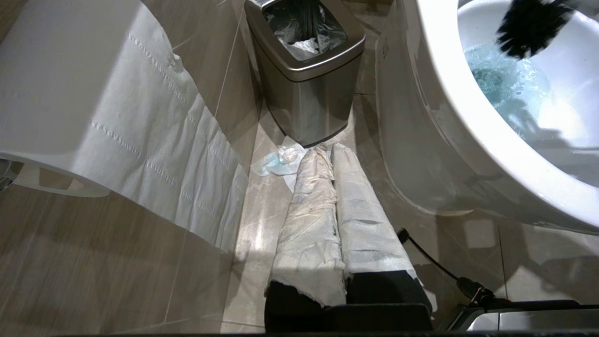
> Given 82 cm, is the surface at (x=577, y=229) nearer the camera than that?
Yes.
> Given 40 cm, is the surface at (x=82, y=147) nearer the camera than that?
Yes.
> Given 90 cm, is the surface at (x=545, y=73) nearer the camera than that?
Yes.
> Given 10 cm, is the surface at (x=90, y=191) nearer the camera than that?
No.
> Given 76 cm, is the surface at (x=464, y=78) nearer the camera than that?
Yes.
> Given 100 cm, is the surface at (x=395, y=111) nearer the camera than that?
Yes.
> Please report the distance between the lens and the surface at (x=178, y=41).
About 40.8 cm.
